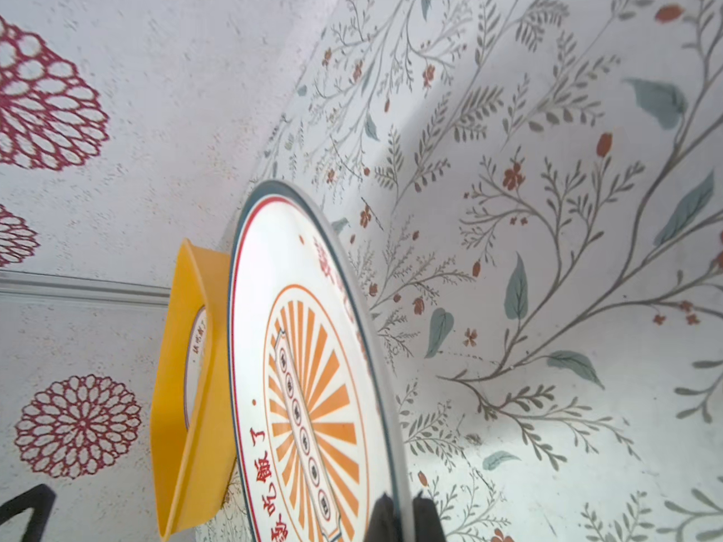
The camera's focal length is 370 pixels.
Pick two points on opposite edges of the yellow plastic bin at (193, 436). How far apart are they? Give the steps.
Physical size: about 36.0 cm
Opposite edges: (186, 239), (196, 524)
Size in the image = sqrt((196 - 186)^2 + (524 - 239)^2) = 285 px
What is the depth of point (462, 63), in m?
0.24
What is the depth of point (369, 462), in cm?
10.9
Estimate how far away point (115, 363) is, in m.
0.73
